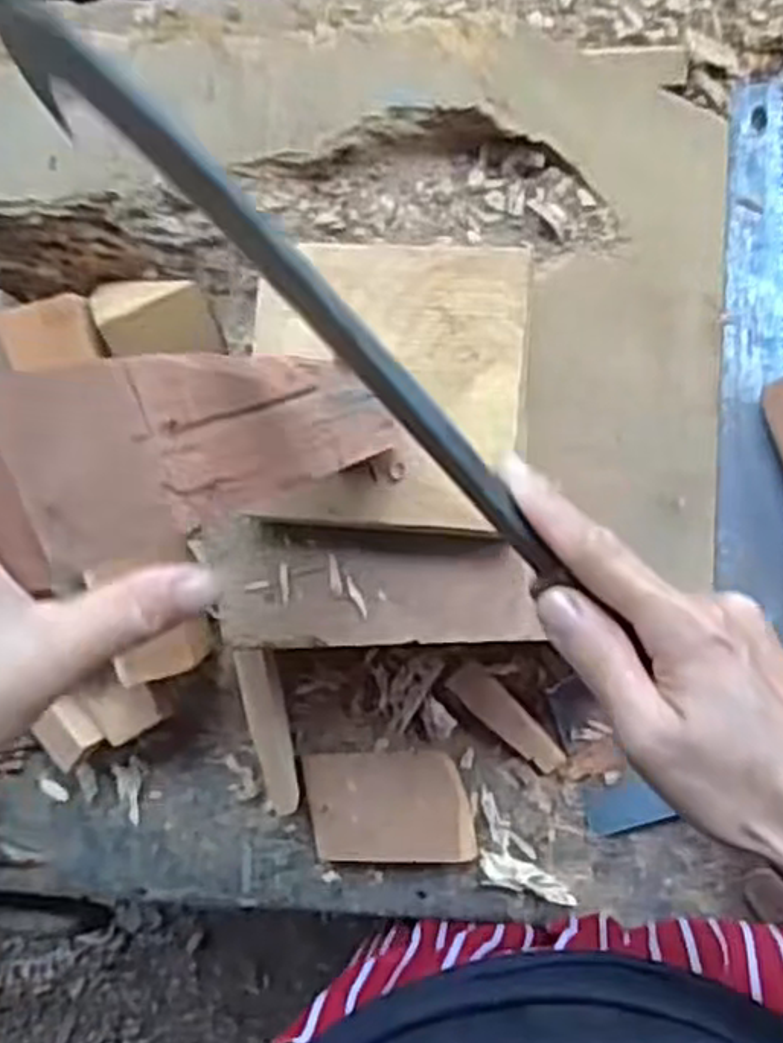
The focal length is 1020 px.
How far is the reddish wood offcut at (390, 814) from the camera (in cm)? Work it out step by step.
Edges: (308, 807), (472, 807)
Physical size ~ 11.1 cm
Size in pixels = 472 - 308 = 164 px
Depth = focal length * physical size / size in pixels = 1020 * 11.1 / 164 = 69.0 cm
